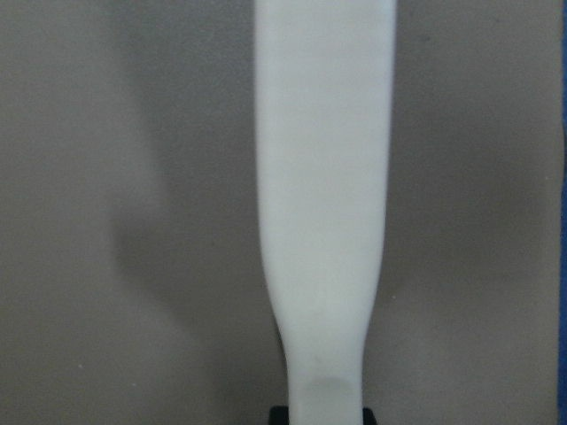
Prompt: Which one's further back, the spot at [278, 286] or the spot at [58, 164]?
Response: The spot at [58, 164] is farther.

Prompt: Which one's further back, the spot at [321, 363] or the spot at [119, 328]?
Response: The spot at [119, 328] is farther.

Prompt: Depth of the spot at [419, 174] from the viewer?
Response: Approximately 181 millimetres.

